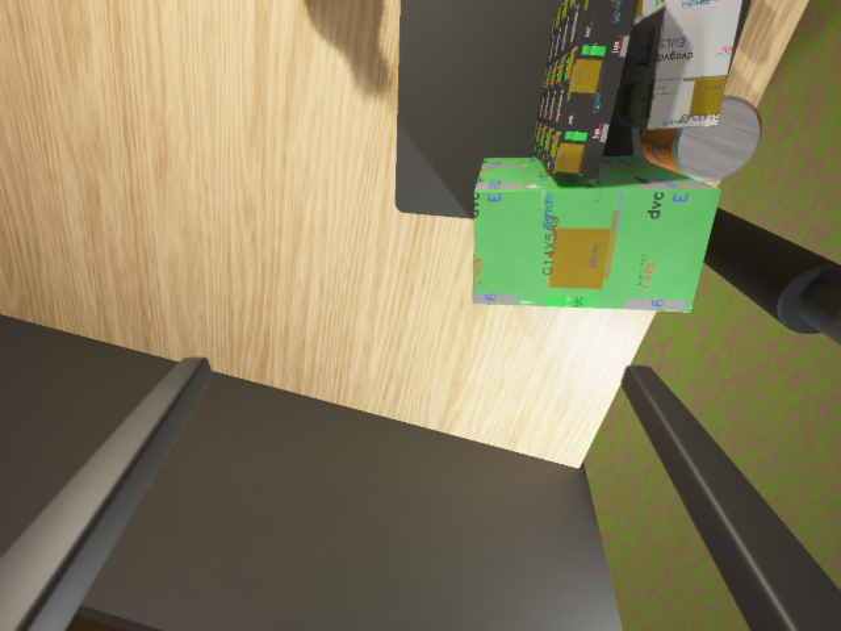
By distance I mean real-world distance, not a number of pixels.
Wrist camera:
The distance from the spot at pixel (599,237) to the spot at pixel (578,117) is 87 millimetres.
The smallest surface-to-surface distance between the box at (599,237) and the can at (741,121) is 10 millimetres.
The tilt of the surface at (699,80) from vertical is 90 degrees.
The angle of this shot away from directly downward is 27 degrees.
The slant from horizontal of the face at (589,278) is 0 degrees.
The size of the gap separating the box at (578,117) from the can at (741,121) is 84 millimetres.
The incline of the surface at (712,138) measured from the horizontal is 0 degrees.
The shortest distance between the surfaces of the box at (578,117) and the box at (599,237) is 7 millimetres.
